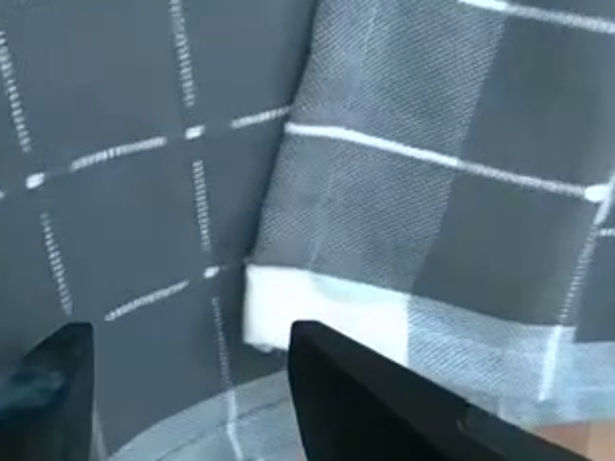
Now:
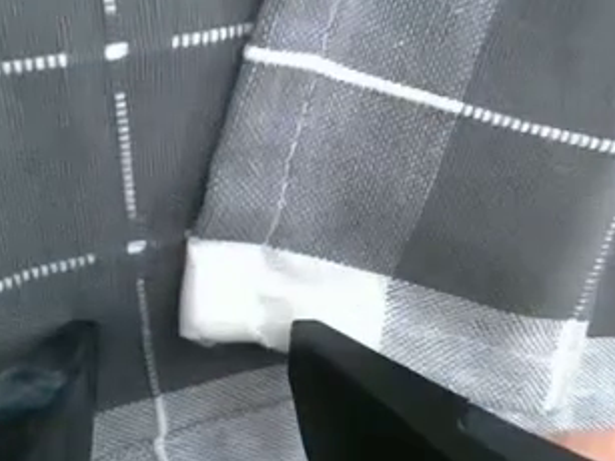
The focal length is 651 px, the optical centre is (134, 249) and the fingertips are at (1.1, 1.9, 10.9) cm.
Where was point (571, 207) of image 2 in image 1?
[550, 237]
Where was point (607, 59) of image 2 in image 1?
[567, 124]
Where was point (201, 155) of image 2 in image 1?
[255, 202]
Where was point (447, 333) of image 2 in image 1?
[458, 338]
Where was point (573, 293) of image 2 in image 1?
[557, 304]
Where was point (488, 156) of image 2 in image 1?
[482, 199]
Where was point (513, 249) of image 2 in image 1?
[507, 271]
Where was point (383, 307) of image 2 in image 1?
[406, 318]
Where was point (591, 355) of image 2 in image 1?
[591, 358]
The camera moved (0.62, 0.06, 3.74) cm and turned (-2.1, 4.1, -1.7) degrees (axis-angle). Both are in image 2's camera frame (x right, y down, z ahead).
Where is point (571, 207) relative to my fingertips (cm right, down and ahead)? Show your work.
Same point in image 1: (550, 237)
Lens distortion: small
Without the rotation = (550, 237) rotated by (2.1, -4.1, 1.7) degrees = (488, 225)
Parallax in x = 488 - 571 = -83 px
Pixels from centre = 488 - 134 = 354 px
Depth = (focal length × move right - pixels from centre × move ahead) / parallax = (651 × 0.62 - 354 × 3.74) / (-83) = (403.62 - 1323.96) / (-83) = -920.34 / (-83) = 11.1 cm
Right of the camera = (x - centre x) × depth / focal length = (571 - 134) × 11.1 / 651 = 7.5 cm
Down from the camera = (y - centre y) × depth / focal length = (207 - 249) × 11.1 / 651 = -0.7 cm
From the fingertips = (right, down, depth) - fingertips = (7.5, -0.7, 11.1) - (1.1, 1.9, 10.9) = (6.4, -2.6, 0.2) cm
Between the fingers? no
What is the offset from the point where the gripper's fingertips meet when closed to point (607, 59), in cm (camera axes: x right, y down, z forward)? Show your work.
Same point in image 1: (567, 124)
Lens distortion: small
Without the rotation = (567, 124) rotated by (2.1, -4.1, 1.7) degrees = (509, 117)
Parallax in x = 509 - 607 = -98 px
Pixels from centre = 509 - 134 = 375 px
Depth = (focal length × move right - pixels from centre × move ahead) / parallax = (651 × 0.62 - 375 × 3.74) / (-98) = (403.62 - 1402.5) / (-98) = -998.88 / (-98) = 10.2 cm
Right of the camera = (x - centre x) × depth / focal length = (607 - 134) × 10.2 / 651 = 7.4 cm
Down from the camera = (y - centre y) × depth / focal length = (59 - 249) × 10.2 / 651 = -3.0 cm
From the fingertips = (right, down, depth) - fingertips = (7.4, -3.0, 10.2) - (1.1, 1.9, 10.9) = (6.3, -4.9, -0.7) cm
Between the fingers? no
